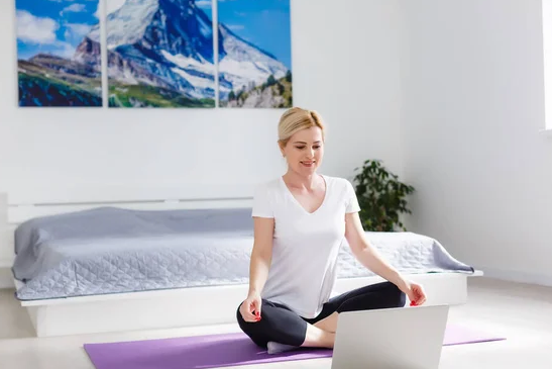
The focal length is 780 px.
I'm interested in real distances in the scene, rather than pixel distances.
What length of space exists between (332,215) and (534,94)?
2508mm

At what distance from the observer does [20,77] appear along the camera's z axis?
5370mm

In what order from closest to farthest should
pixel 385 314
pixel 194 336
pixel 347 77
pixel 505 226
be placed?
pixel 385 314 → pixel 194 336 → pixel 505 226 → pixel 347 77

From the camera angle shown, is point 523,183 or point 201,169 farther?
point 201,169

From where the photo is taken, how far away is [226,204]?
5.76m

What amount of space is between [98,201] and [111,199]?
92mm

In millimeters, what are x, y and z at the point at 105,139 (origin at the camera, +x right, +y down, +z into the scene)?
(-1211, -322, 5553)

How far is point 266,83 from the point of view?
5947 millimetres

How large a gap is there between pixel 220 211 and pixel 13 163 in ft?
4.82

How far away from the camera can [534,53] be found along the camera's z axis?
475 cm

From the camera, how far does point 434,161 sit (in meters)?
5.90

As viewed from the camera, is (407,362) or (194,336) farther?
(194,336)

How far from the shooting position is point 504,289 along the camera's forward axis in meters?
4.51

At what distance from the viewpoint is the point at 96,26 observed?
5.54m

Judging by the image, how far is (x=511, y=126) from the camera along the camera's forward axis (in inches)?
196

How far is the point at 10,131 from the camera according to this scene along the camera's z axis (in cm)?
536

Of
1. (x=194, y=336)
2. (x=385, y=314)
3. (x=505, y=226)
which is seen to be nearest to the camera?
(x=385, y=314)

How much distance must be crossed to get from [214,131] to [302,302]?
10.5 feet

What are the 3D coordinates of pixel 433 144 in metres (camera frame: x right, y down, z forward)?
(1.19, -0.30, 5.90)

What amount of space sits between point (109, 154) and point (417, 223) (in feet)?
8.01

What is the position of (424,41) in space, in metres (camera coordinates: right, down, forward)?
(1.13, -1.09, 6.00)

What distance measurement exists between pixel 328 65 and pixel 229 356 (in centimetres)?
375

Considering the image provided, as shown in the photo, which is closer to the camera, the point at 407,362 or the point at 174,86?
the point at 407,362
